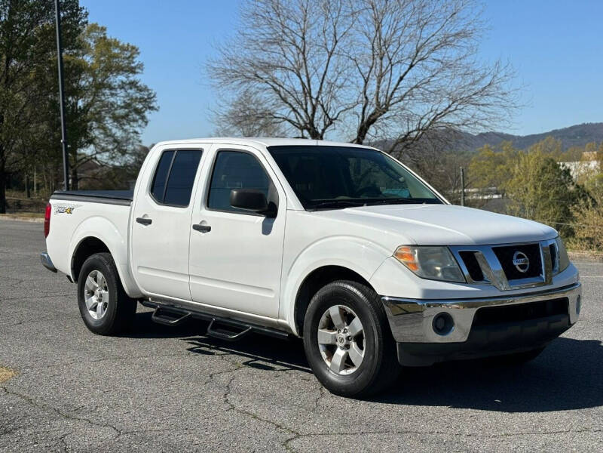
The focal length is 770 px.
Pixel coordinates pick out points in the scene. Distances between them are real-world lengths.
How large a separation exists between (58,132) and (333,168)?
3526 cm

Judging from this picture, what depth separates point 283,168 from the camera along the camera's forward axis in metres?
6.15

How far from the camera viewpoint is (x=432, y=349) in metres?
4.96

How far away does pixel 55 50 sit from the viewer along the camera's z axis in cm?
3966

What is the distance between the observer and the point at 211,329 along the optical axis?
6.36 m

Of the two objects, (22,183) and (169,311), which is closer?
(169,311)

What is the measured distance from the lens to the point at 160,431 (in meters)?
4.65

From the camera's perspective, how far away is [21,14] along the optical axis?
3825cm

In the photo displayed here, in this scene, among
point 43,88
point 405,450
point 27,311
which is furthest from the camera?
point 43,88

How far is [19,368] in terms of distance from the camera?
6.28 meters

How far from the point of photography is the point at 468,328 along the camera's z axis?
493cm

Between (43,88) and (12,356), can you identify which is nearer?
(12,356)

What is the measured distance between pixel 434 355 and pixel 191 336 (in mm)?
3203

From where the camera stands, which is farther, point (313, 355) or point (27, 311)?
point (27, 311)

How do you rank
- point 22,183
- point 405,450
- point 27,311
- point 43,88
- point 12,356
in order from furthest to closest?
point 22,183 > point 43,88 > point 27,311 > point 12,356 > point 405,450

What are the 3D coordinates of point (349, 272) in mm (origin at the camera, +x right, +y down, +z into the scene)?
(338, 322, 5449)

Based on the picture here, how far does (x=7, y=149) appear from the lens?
40031mm

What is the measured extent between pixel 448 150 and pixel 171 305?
886 inches

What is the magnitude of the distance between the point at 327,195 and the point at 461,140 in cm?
2262

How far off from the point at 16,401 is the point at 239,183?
237cm

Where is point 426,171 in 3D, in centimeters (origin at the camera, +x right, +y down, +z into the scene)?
(456, -202, 2809)

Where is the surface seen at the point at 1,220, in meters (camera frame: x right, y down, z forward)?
(-13.03, -0.28, 33.50)

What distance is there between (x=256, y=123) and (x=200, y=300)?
23607 mm
